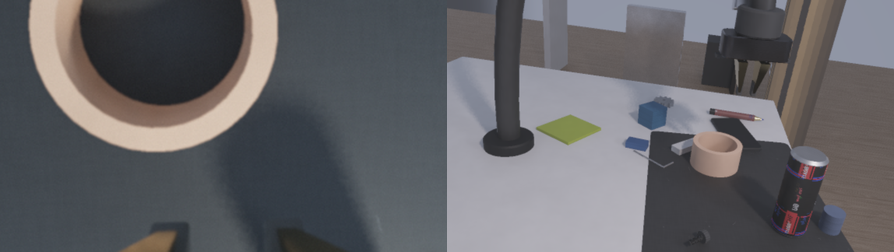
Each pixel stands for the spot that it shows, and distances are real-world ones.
* **distance between pixel 124,28 and pixel 24,179:** 8.8 cm.
* **measured depth of pixel 282,136:** 30.1 cm.
* **viewer distance to pixel 24,179:** 30.2 cm.
* **range pixel 115,119 to pixel 107,251:** 9.1 cm.
